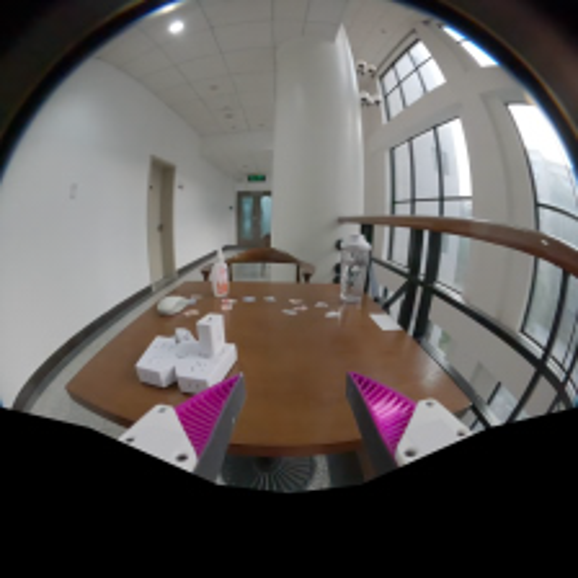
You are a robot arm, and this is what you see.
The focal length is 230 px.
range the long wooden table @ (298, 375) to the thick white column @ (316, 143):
1.73 m.
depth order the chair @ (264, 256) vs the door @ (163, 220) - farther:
The door.
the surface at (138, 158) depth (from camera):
2.07 m.
